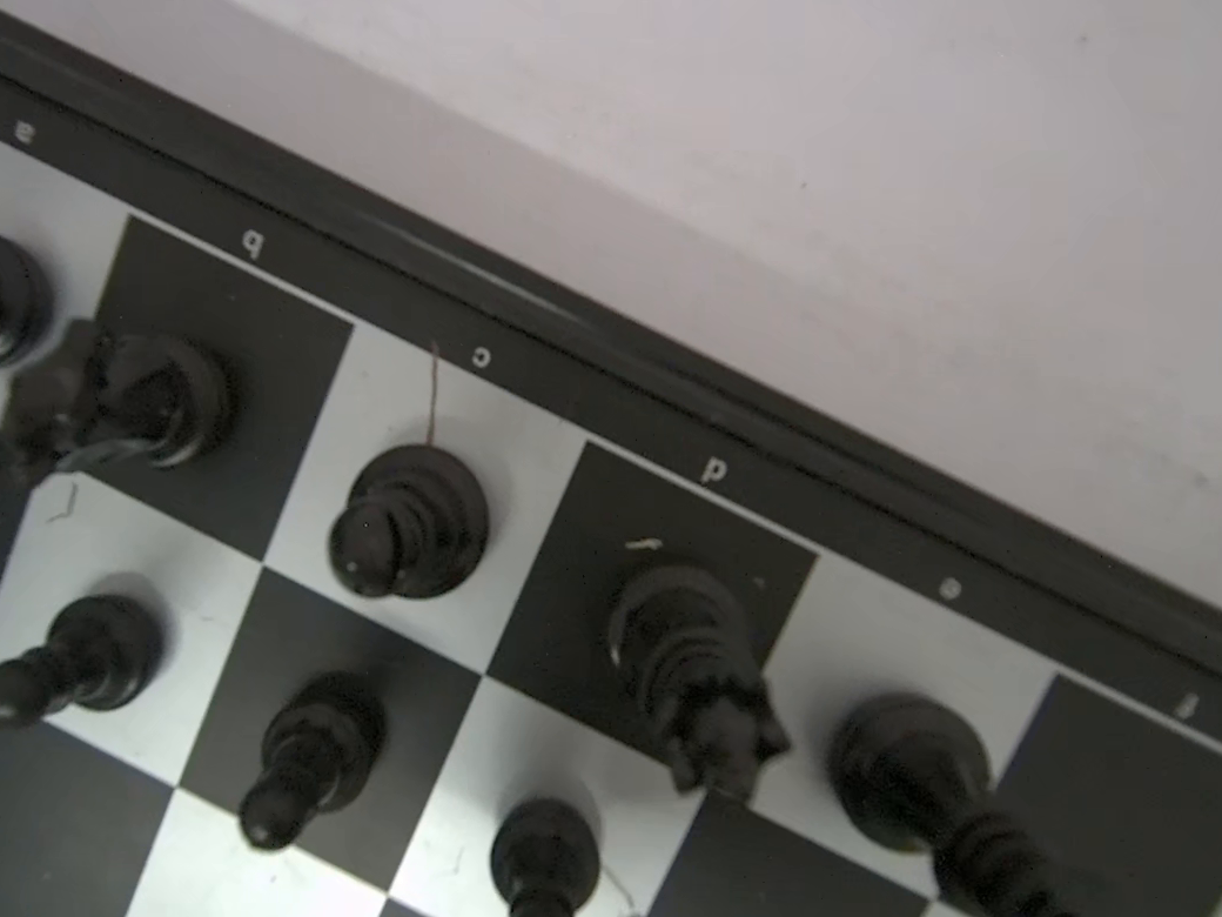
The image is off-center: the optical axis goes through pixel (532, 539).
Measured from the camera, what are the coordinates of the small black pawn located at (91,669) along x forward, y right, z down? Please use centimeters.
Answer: (10.9, -5.8, 2.0)
